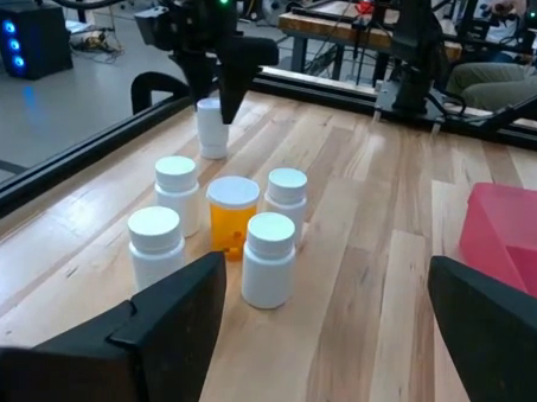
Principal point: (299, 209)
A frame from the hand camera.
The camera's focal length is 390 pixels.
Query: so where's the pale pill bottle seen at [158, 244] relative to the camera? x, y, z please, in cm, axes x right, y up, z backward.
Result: (-9.9, -2.5, -26.9)
